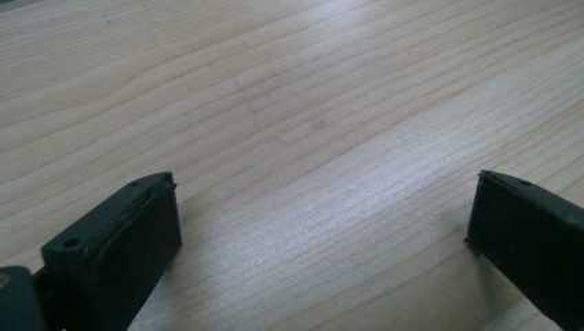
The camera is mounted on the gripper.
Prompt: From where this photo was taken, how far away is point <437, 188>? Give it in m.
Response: 0.10 m

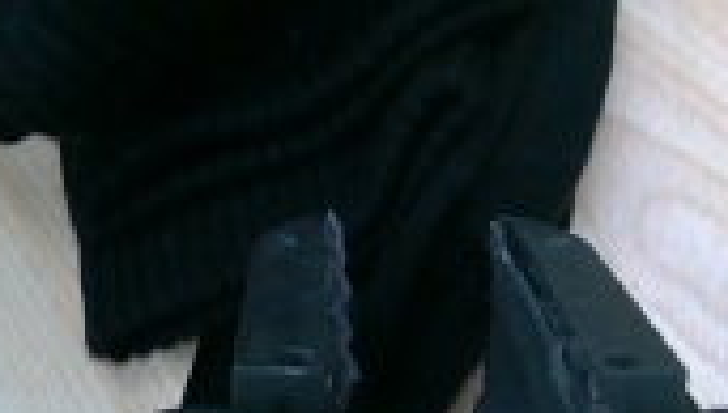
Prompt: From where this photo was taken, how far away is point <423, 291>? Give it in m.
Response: 0.11 m

